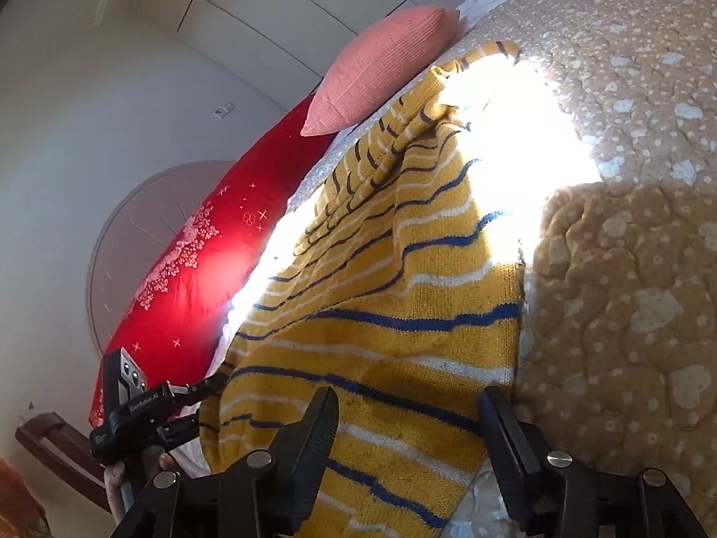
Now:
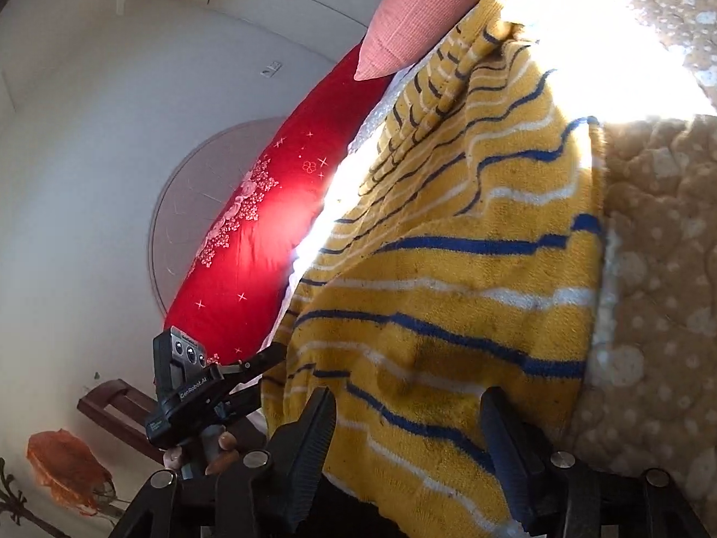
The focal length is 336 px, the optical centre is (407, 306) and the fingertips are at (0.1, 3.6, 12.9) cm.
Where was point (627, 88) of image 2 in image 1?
[537, 178]
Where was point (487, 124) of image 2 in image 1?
[414, 208]
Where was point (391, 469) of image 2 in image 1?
[323, 509]
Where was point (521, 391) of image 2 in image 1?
[439, 441]
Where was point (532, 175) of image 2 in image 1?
[448, 260]
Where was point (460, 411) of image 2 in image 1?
[382, 459]
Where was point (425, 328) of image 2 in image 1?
[353, 387]
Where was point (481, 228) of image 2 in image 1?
[403, 308]
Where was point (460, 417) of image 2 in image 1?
[382, 463]
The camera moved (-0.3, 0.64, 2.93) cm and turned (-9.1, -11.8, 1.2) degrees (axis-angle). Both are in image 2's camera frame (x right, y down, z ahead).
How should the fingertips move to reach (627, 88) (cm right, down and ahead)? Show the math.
Same point in image 1: (537, 178)
Lens distortion: too large to triangulate
Estimated depth ≈ 11.6 cm
Right of the camera ≈ 11.2 cm
Down from the camera ≈ -11.1 cm
From the fingertips = (right, down, depth) - fingertips = (11.2, -11.1, 11.6) - (0.1, 3.6, 12.9) = (11.1, -14.7, -1.3) cm
Between the fingers? no
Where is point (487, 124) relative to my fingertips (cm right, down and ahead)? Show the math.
Same point in image 1: (414, 208)
Lens distortion: too large to triangulate
Estimated depth ≈ 18.1 cm
Right of the camera ≈ 4.9 cm
Down from the camera ≈ -11.2 cm
From the fingertips = (right, down, depth) - fingertips = (4.9, -11.2, 18.1) - (0.1, 3.6, 12.9) = (4.8, -14.8, 5.2) cm
Between the fingers? no
